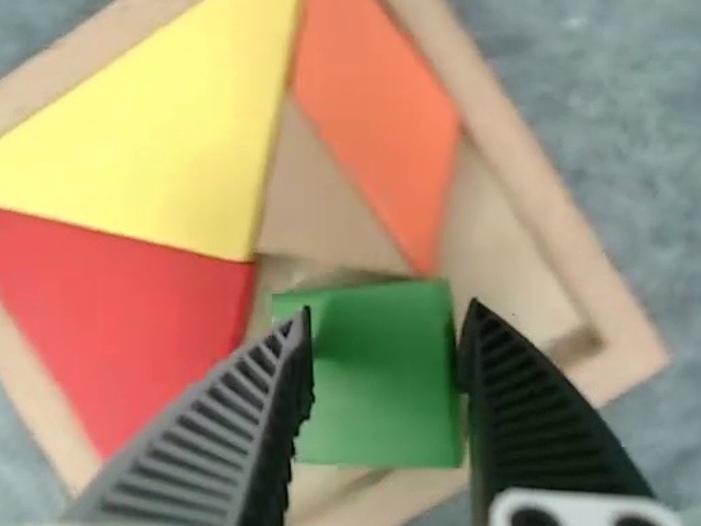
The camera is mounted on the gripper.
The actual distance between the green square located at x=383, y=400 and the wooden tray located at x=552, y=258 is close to 5cm.
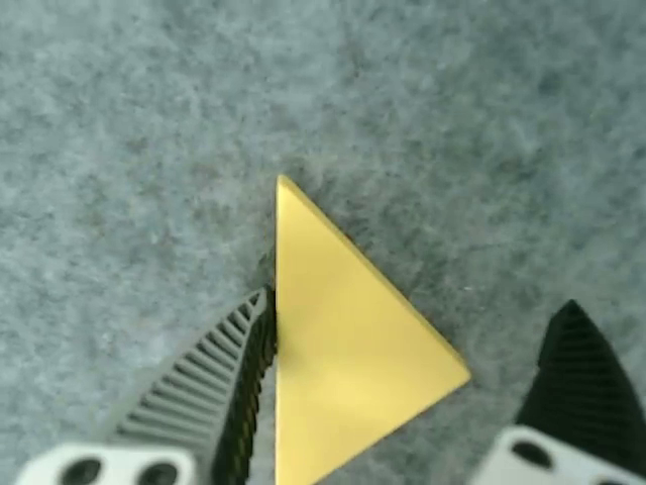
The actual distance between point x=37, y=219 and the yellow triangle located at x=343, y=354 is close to 8cm.
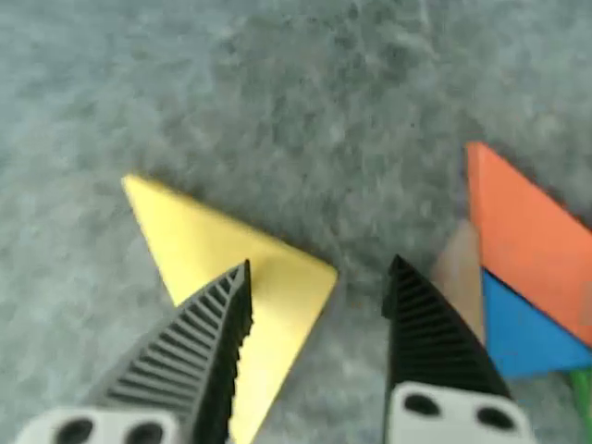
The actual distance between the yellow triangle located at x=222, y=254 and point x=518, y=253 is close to 9cm.
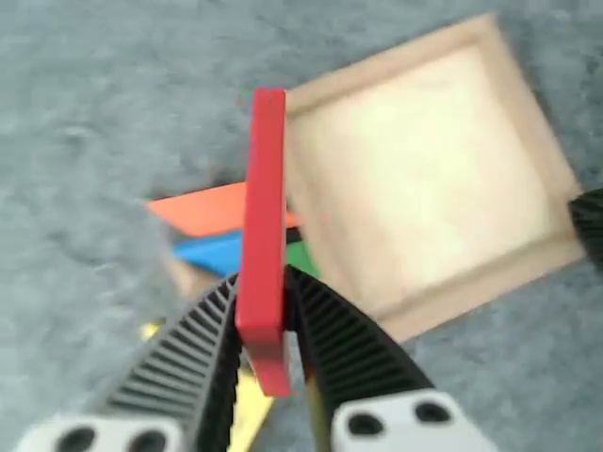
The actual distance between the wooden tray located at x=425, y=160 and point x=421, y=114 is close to 2cm.
